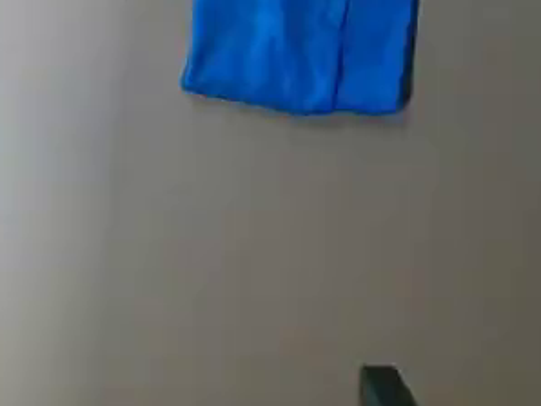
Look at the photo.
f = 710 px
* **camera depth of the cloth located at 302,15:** 544 mm
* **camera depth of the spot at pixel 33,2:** 530 mm
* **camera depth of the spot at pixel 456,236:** 611 mm
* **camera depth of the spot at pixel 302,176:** 587 mm
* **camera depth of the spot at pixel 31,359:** 610 mm
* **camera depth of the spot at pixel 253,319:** 616 mm
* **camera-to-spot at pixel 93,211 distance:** 579 mm
